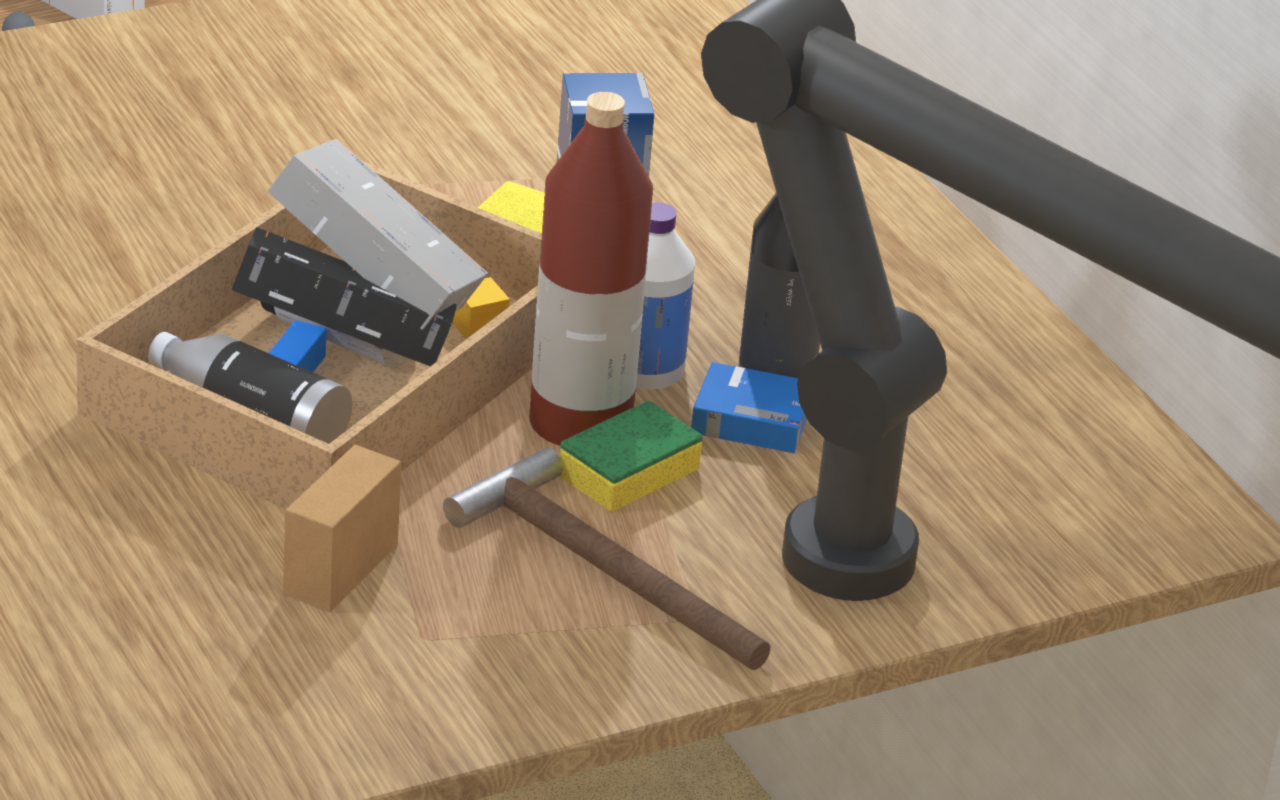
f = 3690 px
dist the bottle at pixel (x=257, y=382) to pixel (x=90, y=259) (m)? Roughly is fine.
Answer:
Straight line: 0.3 m.
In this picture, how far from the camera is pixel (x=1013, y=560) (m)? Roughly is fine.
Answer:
Its depth is about 3.0 m.
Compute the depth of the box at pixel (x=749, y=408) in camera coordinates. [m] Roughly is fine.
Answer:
Roughly 3.1 m.
